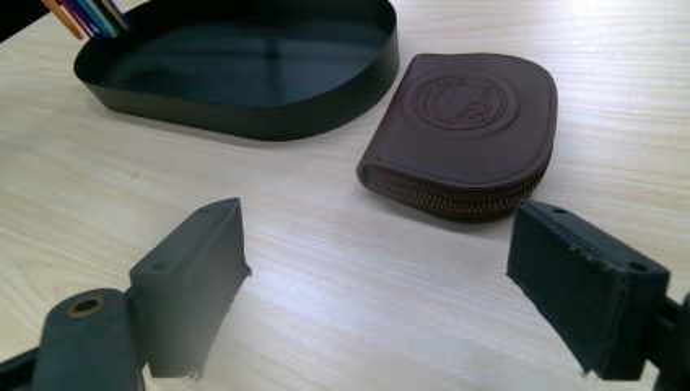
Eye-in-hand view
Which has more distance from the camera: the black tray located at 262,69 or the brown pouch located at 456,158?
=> The black tray
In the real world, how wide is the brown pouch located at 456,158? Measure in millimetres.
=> 83 millimetres
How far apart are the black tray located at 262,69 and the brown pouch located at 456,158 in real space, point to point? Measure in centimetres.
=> 19.4 centimetres
